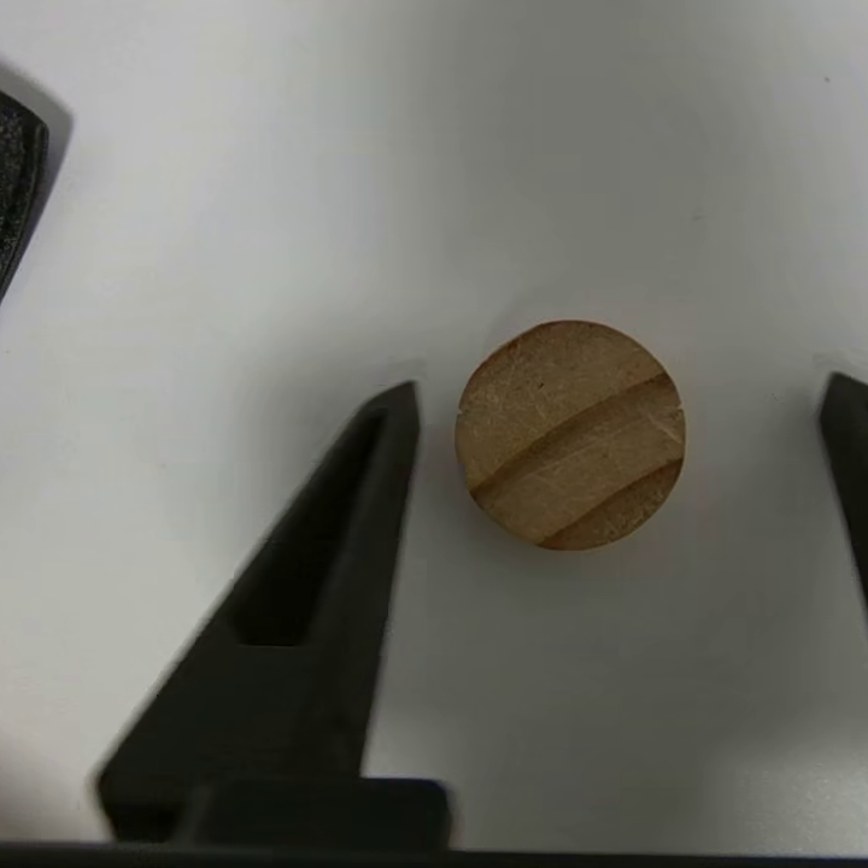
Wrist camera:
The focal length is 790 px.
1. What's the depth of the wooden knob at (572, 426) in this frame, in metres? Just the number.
0.117
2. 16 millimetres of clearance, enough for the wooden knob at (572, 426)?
No.
